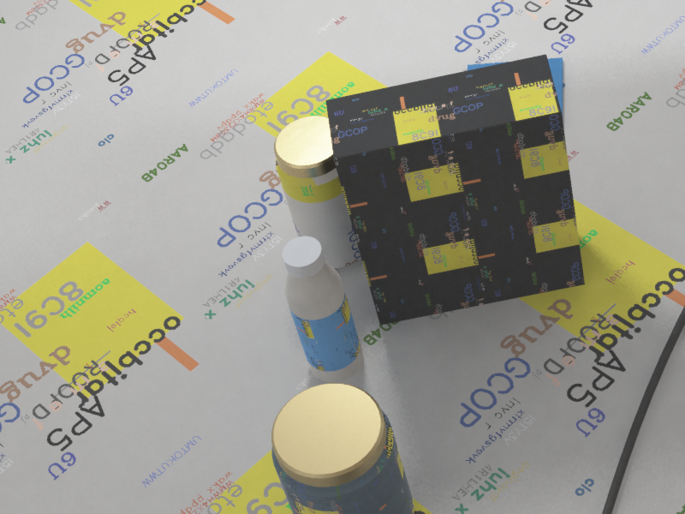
From the surface at <430, 54> to the bottle at <320, 312> it is 1.3 feet.
Along the camera's viewing axis, the box at <458, 188> is 4.3 feet out.
From the lens, the jar at <315, 188> is about 4.6 feet away.
Looking at the surface at <424, 73> and the surface at <302, 491>, the one further back is the surface at <424, 73>.
From the camera's viewpoint, the closer of the surface at <358, 378> and the surface at <430, 54> is the surface at <358, 378>.
Measured from the camera, the bottle at <320, 312> is 4.4 feet away.
The surface at <419, 513> is at a depth of 4.3 feet.
The surface at <164, 510> is at a depth of 4.4 feet.
